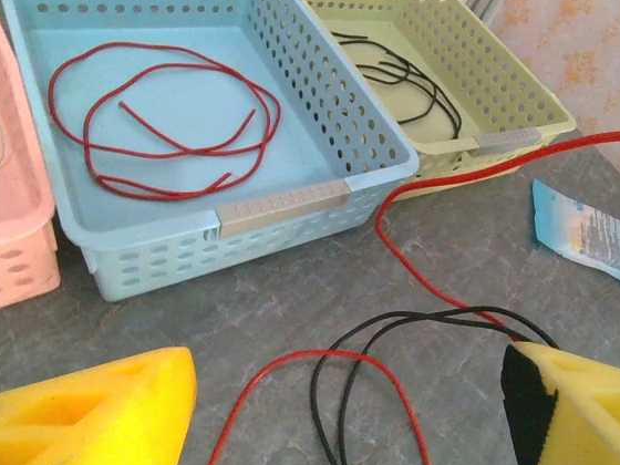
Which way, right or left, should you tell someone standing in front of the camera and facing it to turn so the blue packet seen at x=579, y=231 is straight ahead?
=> Left.
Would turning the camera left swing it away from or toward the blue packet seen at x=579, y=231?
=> Away from.
